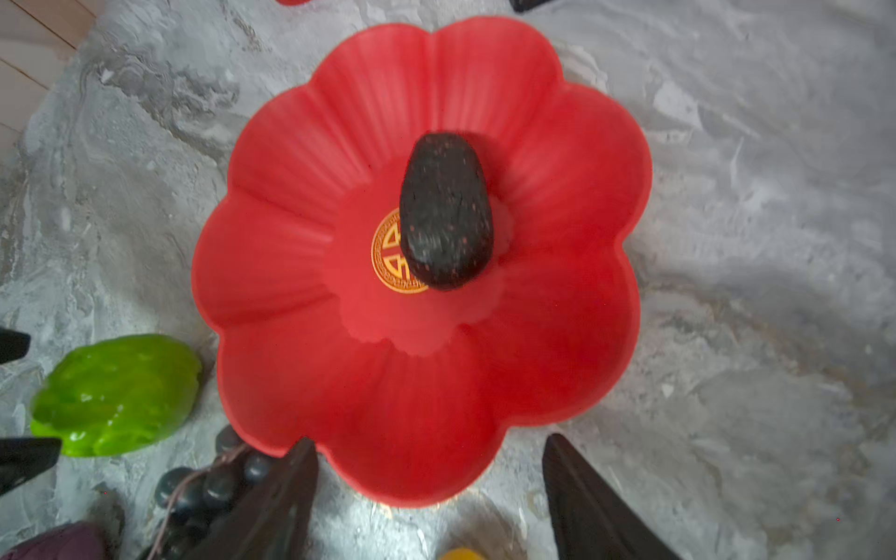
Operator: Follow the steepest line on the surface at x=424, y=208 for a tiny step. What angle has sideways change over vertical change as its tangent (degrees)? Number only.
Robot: 81
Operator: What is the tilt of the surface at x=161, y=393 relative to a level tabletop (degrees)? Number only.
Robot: 76
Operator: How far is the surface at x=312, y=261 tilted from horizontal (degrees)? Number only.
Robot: 34
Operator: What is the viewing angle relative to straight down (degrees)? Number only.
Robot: 18
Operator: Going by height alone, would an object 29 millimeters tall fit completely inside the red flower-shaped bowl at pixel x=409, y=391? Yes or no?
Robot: yes
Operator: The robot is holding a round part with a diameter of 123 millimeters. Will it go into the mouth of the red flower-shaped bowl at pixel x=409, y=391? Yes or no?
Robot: yes
